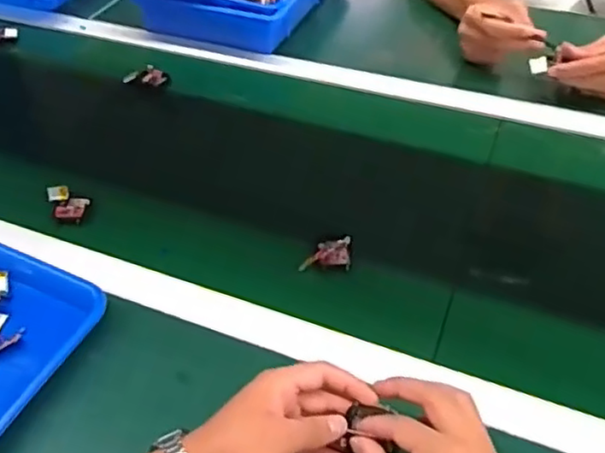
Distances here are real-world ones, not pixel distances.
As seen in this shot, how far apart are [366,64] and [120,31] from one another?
0.421m

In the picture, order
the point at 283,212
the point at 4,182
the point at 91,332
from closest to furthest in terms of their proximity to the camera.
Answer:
the point at 91,332 < the point at 283,212 < the point at 4,182

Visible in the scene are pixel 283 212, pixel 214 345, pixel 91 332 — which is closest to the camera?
pixel 91 332

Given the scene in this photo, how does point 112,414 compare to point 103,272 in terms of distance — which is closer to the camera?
point 112,414

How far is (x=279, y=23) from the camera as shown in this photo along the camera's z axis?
87.9cm

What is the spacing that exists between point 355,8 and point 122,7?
0.393 meters

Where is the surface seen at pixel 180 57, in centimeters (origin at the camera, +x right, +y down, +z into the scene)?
(-18.4, -25.1, 93.0)

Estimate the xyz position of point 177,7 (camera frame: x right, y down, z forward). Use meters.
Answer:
(-0.183, -0.316, 0.902)

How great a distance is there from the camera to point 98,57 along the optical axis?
992 millimetres

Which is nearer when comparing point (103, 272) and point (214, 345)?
point (214, 345)

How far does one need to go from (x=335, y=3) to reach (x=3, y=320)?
792 millimetres

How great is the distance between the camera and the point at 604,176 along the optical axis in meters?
1.204

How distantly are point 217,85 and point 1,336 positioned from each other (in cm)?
56.0

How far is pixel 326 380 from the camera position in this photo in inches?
18.04

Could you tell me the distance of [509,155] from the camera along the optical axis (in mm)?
1237

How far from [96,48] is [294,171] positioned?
0.396m

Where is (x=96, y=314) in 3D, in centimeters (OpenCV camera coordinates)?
(-18.3, 7.8, 54.0)

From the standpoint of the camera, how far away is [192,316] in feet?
3.191

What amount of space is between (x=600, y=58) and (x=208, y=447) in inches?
25.66

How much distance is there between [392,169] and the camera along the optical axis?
0.897 m

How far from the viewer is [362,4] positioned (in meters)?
1.086

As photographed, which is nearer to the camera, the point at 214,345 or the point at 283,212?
the point at 214,345

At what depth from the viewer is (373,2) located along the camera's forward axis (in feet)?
3.532
